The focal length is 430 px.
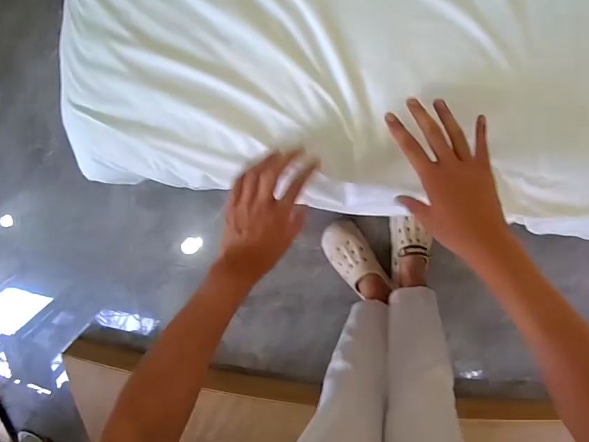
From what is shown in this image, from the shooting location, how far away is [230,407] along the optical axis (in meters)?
1.321

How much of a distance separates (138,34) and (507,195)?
0.579m

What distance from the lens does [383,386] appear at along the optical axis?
815 mm

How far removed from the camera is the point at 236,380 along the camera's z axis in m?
1.396

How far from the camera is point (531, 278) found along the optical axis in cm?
37.7

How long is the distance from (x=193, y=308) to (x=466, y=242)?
30.1cm

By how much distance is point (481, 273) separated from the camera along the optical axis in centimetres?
41.1

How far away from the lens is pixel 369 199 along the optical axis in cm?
62.5

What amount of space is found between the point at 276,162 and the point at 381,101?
0.490ft

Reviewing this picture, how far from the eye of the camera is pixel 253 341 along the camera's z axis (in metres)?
1.332

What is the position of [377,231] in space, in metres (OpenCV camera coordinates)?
(0.225, 0.029, 1.166)

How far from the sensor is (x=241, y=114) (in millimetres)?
562

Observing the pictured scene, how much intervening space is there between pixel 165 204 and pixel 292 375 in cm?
69.4

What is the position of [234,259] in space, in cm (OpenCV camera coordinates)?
(-7.1, 4.4, 50.4)

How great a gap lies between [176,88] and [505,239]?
0.460 meters

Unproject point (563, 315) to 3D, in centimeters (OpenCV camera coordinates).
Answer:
(25.4, 8.9, 34.7)

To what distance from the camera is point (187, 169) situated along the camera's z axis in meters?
0.650
